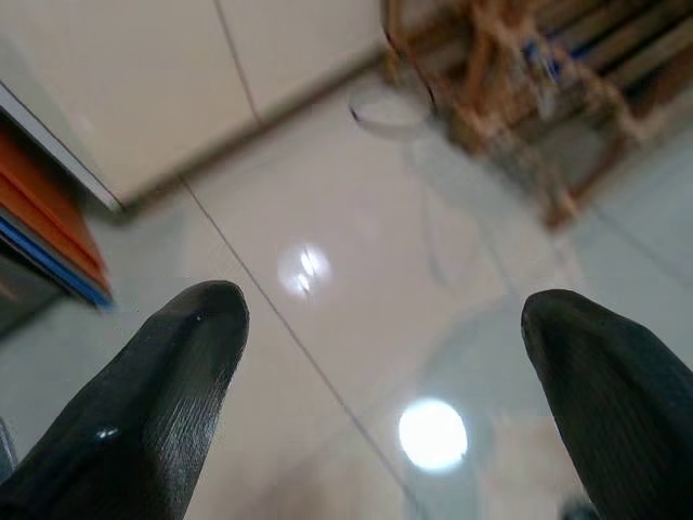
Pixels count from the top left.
Quick one: depth of pixel (x=497, y=478)?
Answer:
About 623 millimeters
Quick one: depth of pixel (x=141, y=231)?
Answer:
About 849 millimeters
Quick one: depth of pixel (x=439, y=35)?
Answer:
About 870 millimeters
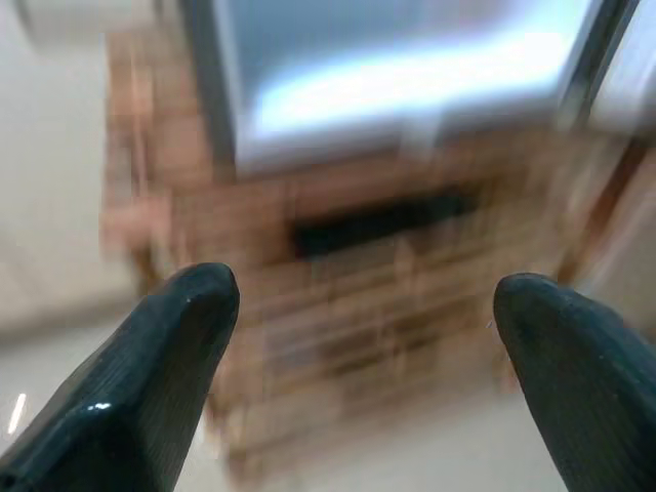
Quick one: depth of pixel (x=22, y=45)?
Answer:
About 613 millimeters
Quick one: depth of pixel (x=571, y=39)?
Answer:
About 444 millimeters
Quick one: depth of pixel (x=343, y=99)?
Answer:
About 399 millimeters
